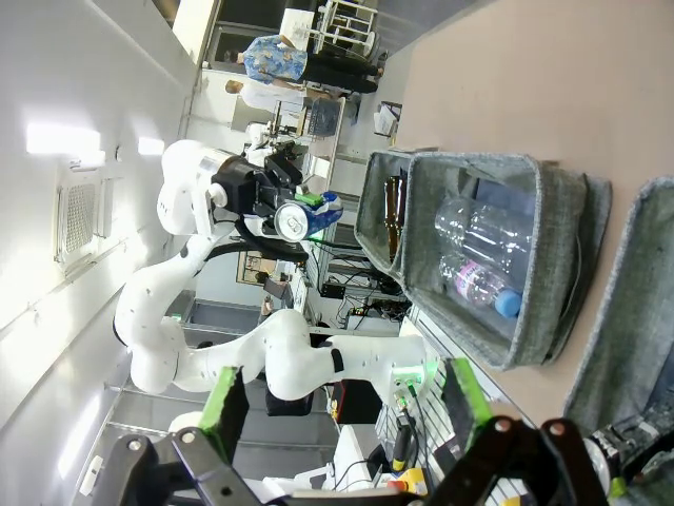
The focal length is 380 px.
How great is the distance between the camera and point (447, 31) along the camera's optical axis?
71.6 cm

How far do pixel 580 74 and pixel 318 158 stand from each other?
6.337ft

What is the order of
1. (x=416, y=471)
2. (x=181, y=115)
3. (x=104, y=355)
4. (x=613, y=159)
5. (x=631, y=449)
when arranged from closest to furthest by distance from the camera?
(x=631, y=449) → (x=613, y=159) → (x=416, y=471) → (x=104, y=355) → (x=181, y=115)

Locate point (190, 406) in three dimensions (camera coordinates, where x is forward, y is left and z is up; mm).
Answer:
(3625, 1564, -1570)

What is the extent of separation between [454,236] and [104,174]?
129.56 inches

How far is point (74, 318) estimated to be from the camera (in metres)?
2.537

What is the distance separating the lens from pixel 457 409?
0.116m

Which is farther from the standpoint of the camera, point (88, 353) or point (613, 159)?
point (88, 353)

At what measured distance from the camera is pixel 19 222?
5.647 ft

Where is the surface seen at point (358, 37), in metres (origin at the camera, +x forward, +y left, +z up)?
(4.433, -0.290, 2.939)

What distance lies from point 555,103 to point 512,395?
380 millimetres

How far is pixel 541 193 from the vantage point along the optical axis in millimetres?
296

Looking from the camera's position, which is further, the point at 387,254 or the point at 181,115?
the point at 181,115

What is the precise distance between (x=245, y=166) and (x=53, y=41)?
2.367 m

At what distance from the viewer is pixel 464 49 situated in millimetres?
634

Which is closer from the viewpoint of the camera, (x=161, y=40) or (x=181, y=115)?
(x=161, y=40)

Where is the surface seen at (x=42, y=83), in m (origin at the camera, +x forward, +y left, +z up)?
(1.692, 1.871, 1.114)

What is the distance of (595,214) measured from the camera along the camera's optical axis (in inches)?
13.06

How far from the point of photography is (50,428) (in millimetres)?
2099

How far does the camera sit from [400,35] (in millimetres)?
3500

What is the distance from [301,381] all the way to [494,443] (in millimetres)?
768

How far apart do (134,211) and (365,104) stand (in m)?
3.018

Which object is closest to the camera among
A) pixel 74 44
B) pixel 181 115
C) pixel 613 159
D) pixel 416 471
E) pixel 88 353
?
pixel 613 159
